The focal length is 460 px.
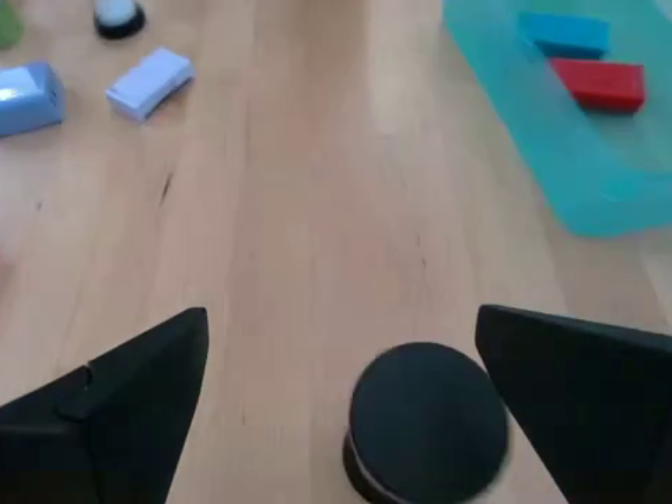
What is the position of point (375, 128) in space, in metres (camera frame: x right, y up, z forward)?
(0.028, 0.088, 0.327)

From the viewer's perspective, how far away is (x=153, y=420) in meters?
0.07

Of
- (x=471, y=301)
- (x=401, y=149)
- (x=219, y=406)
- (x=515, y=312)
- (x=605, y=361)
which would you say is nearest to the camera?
(x=605, y=361)

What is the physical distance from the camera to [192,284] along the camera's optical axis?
0.27 metres

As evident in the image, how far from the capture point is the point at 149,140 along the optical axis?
12.84 inches

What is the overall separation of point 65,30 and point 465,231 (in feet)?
1.30

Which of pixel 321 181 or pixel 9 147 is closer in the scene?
pixel 321 181

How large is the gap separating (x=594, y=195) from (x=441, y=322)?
0.10 metres

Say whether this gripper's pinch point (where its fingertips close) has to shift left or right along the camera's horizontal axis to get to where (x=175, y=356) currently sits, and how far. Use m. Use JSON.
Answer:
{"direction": "left", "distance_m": 0.034}

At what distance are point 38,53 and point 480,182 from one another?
389 mm

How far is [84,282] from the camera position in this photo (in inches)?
10.57

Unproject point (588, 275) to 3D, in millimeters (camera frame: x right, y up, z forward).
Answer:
(142, -13, 266)

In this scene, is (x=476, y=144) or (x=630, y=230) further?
(x=476, y=144)

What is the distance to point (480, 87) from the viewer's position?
0.34 meters

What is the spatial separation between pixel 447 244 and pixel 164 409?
0.22 meters

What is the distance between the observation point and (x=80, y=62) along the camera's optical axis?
14.76 inches

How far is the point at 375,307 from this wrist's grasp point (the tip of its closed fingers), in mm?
150

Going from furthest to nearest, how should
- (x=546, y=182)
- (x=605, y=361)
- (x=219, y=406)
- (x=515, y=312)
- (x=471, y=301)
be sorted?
(x=546, y=182)
(x=471, y=301)
(x=219, y=406)
(x=515, y=312)
(x=605, y=361)

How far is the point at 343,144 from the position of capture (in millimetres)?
320

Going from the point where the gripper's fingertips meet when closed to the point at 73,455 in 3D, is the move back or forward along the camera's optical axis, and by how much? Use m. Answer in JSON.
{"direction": "back", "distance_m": 0.056}

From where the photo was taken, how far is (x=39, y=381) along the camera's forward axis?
0.781 feet

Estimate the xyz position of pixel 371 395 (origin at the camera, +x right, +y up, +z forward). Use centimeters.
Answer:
(1.0, -4.3, 13.6)

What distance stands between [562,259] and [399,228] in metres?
0.09

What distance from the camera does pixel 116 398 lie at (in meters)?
0.06

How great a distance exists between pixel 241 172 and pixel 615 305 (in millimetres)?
238

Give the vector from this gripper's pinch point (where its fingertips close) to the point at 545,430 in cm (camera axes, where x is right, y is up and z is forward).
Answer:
(3.5, -1.5, -2.3)

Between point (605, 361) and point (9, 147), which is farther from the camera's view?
point (9, 147)
